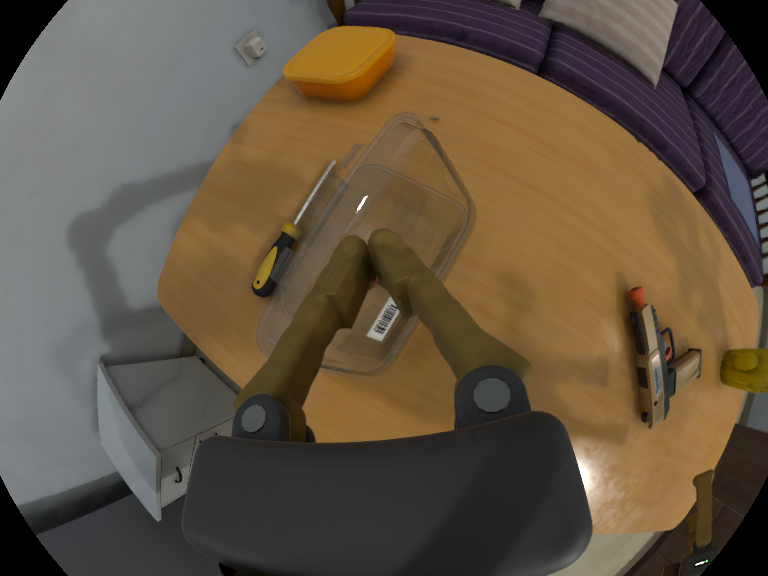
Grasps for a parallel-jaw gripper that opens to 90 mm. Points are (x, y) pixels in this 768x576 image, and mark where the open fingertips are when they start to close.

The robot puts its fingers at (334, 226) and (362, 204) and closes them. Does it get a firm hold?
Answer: No

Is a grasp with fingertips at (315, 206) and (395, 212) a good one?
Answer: Yes

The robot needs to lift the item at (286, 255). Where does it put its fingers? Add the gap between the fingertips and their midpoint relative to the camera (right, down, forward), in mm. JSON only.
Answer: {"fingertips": [[289, 229], [357, 271]], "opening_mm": 56, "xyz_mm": [-39, -24, 154]}

